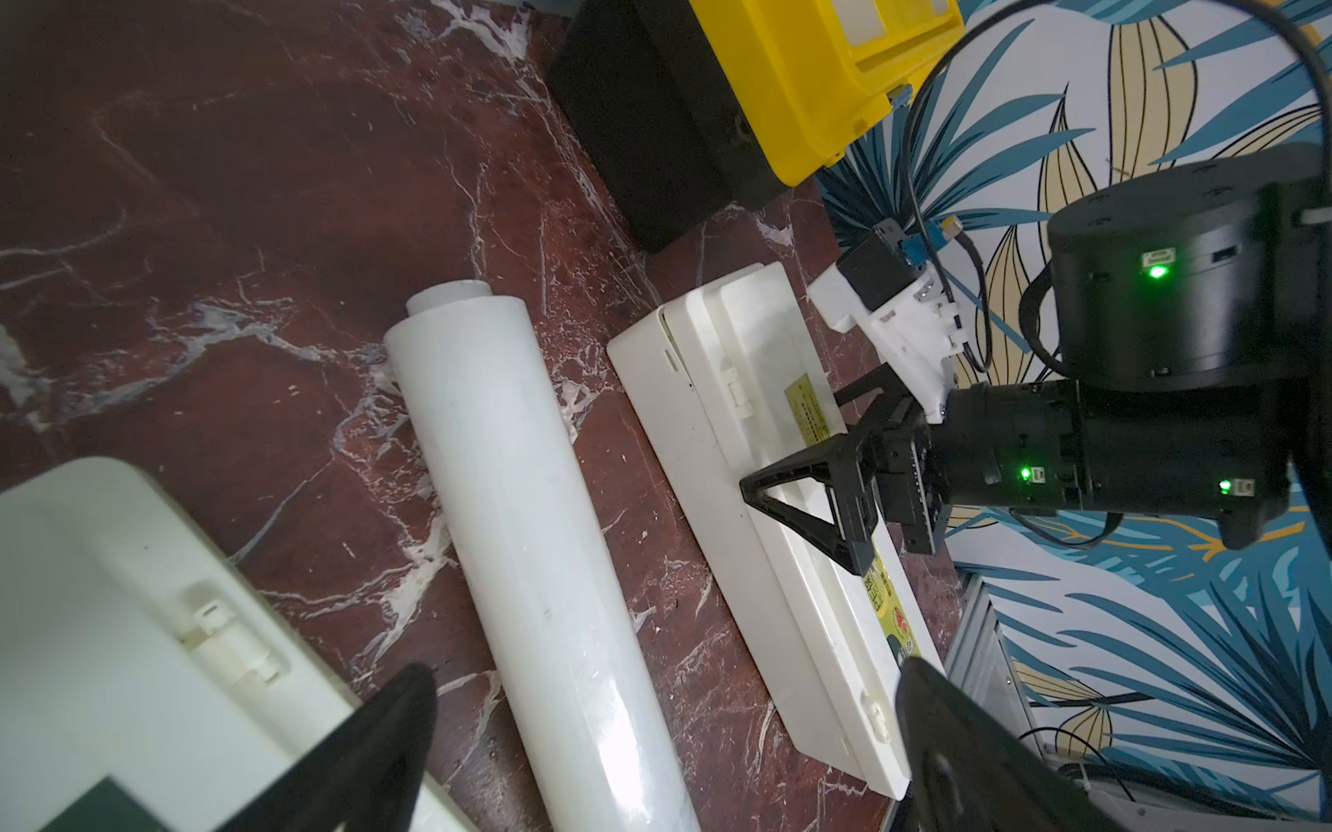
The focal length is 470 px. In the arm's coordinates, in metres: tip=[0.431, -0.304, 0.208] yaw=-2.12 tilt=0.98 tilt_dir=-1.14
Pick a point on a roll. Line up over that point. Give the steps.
Roll: pixel (465, 353)
Spot straight below the gripper: (424, 612)
Error right in the image ≈ -0.014 m (measured parallel to the ground, though from here the point appears right of the landing spot)
Error up in the image ≈ 0.104 m
Image right, in the arm's axes = (cos(yaw), sin(yaw)) = (cos(-2.12), sin(-2.12)) = (-0.522, -0.853)
Image up, in the arm's axes = (-sin(yaw), cos(yaw)) = (0.853, -0.522)
Move = error right × image right + error up × image up = -0.014 × (-0.522, -0.853) + 0.104 × (0.853, -0.522) = (0.096, -0.042) m
Target = tip + move = (0.431, -0.304) + (0.096, -0.042) = (0.527, -0.346) m
Length of the move = √(0.096² + (-0.042)²) = 0.105 m
Lined up to begin with (within 0.02 m)? 0.105 ≥ 0.02, so no
